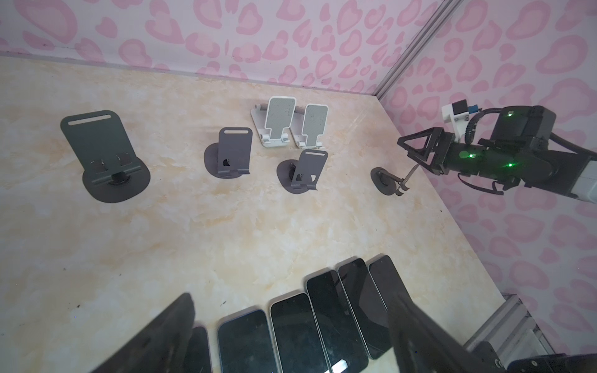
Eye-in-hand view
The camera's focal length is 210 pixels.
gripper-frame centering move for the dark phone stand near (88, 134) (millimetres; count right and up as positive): (-249, 26)
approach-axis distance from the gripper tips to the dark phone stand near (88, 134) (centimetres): 20.2
